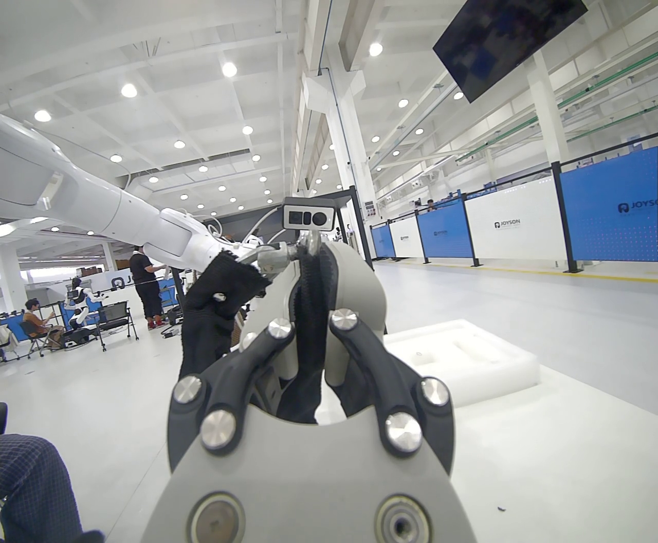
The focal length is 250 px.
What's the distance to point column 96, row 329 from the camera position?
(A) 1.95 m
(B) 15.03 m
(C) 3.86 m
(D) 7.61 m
(C) 3.86 m
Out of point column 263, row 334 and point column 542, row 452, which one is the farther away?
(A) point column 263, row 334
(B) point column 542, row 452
(B) point column 542, row 452
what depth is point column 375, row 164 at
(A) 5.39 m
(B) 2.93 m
(A) 5.39 m
